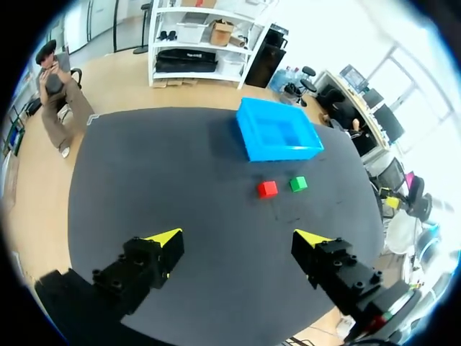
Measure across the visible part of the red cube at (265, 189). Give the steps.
Physical size ≈ 4.0 cm
Opposite edges: (258, 191), (276, 187)
Size in the image = √((276 - 258)² + (191 - 187)²) = 18 px
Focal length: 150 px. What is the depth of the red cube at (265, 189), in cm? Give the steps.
Depth = focal length × physical size / size in the image = 150 × 4.0 / 18 = 33.3 cm
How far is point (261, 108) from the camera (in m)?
0.408
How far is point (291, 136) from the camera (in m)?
0.465
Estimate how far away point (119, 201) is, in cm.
22.8
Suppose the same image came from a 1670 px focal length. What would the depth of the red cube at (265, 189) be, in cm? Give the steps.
Depth = focal length × physical size / size in the image = 1670 × 4.0 / 18 = 371.1 cm
